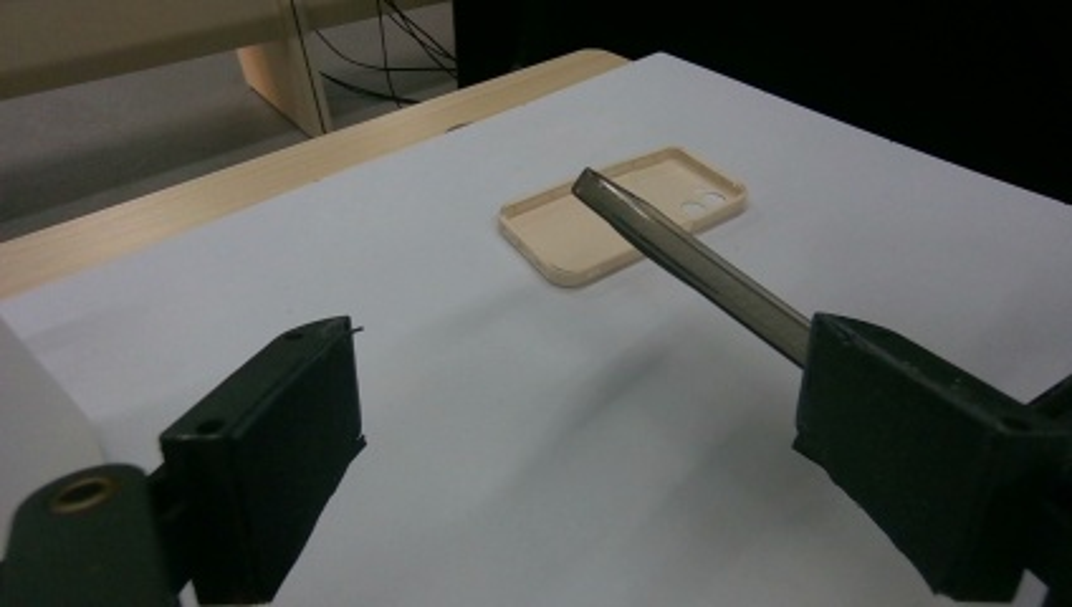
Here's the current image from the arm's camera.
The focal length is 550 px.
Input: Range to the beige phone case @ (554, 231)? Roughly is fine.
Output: 14 in
